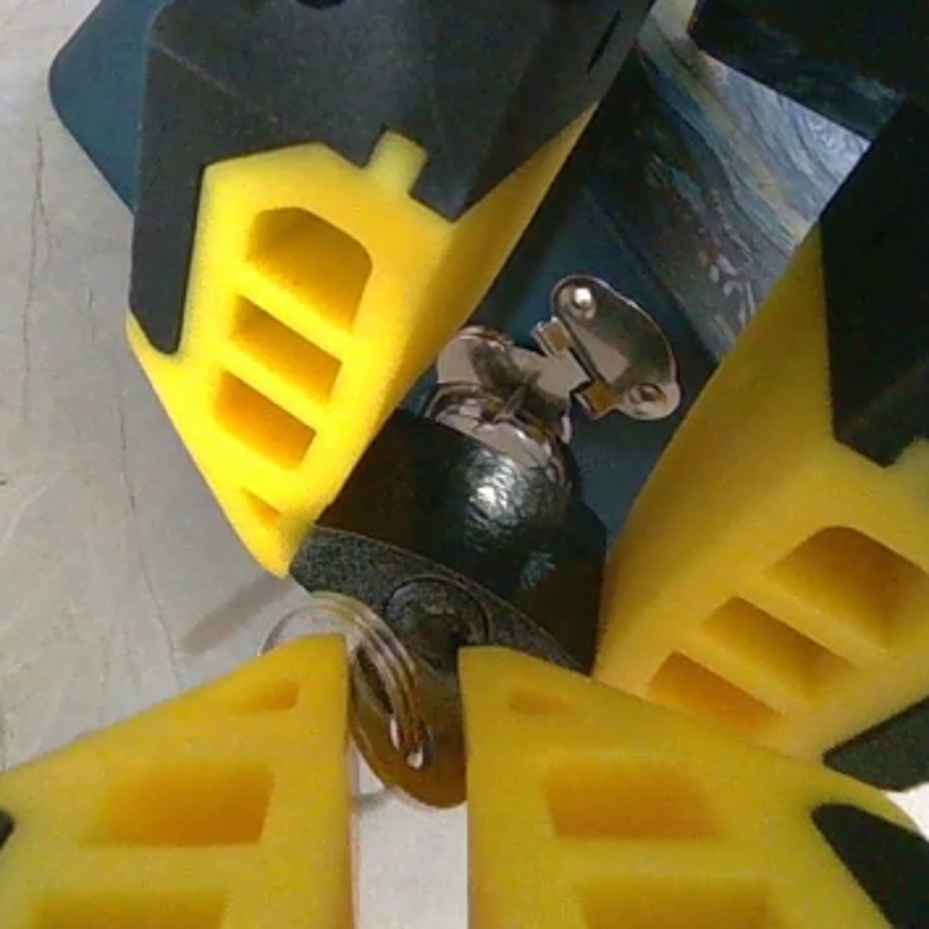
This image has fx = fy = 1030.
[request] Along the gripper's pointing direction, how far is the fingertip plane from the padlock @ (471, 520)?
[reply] 1.0 centimeters
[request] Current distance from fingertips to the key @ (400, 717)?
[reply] 0.3 centimeters
